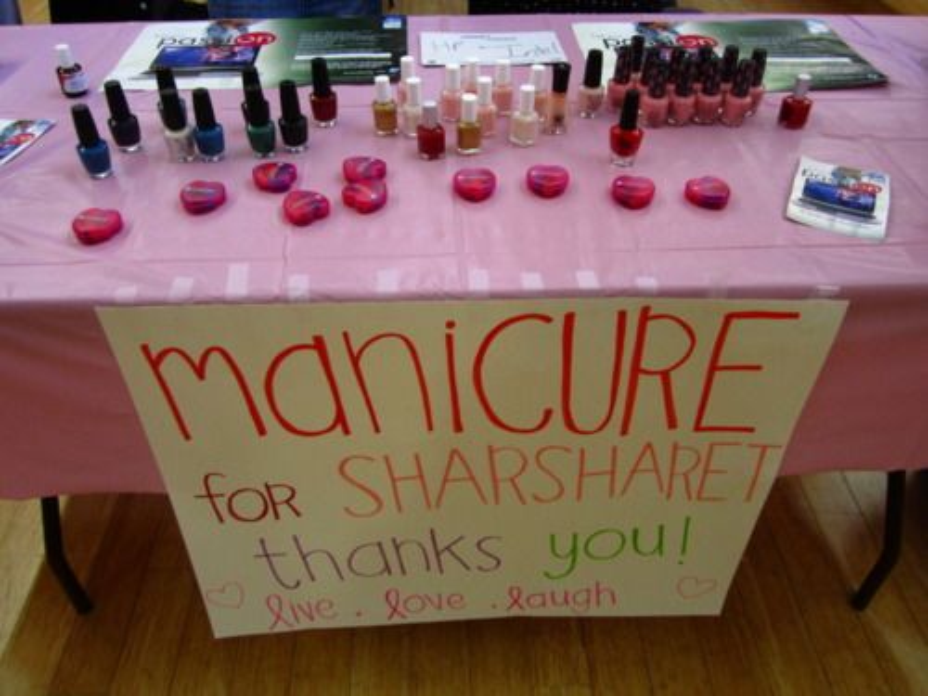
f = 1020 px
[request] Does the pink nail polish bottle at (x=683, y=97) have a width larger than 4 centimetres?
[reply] No.
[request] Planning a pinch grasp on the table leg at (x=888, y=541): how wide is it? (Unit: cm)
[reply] Around 2 centimetres across.
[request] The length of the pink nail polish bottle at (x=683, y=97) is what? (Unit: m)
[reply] Looks like 0.08 metres.
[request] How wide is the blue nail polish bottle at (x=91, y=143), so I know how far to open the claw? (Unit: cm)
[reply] 3 centimetres, roughly.
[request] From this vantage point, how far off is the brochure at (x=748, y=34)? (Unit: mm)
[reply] 1451 millimetres, roughly.
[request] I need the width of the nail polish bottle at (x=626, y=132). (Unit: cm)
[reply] Just about 4 centimetres.
